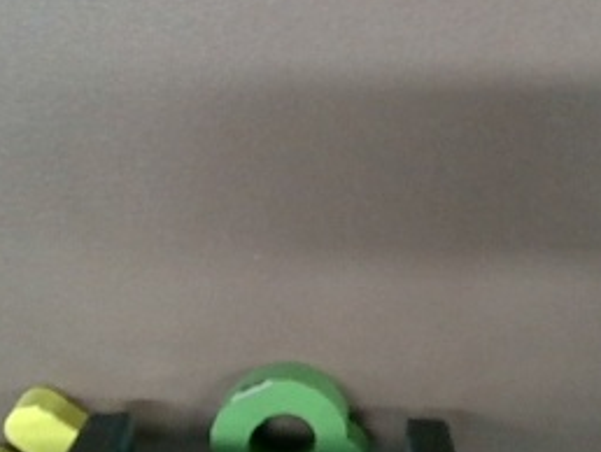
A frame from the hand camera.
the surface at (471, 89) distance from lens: 148 mm
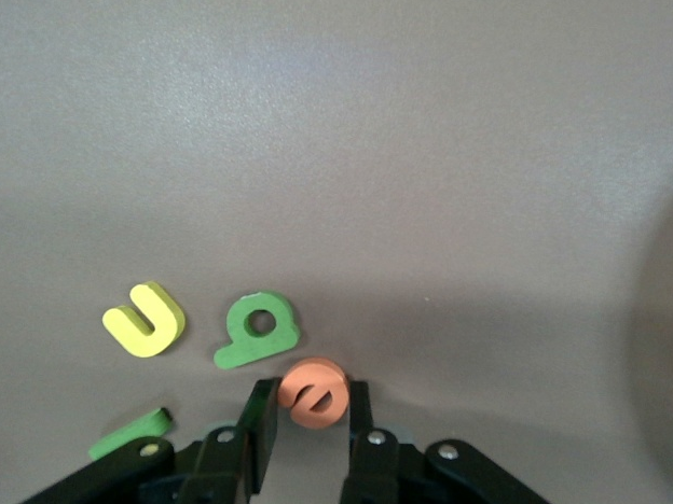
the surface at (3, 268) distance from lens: 161 mm
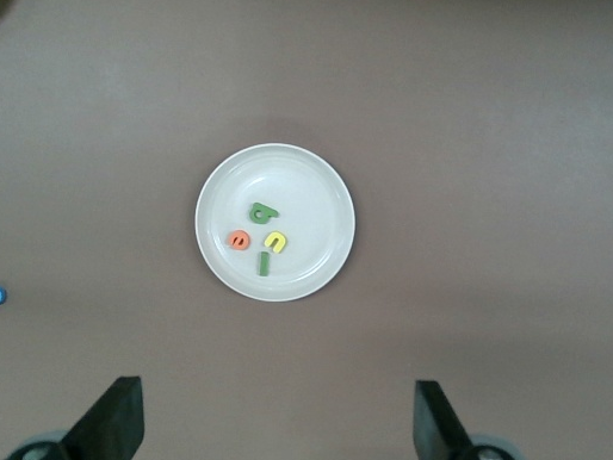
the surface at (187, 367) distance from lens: 628 mm
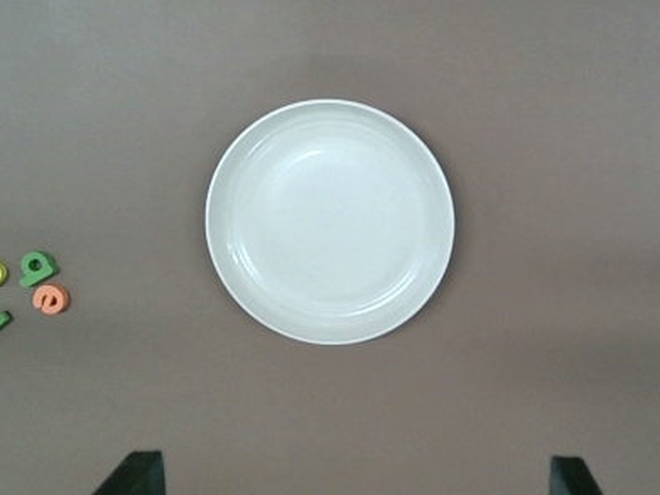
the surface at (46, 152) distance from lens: 571 mm
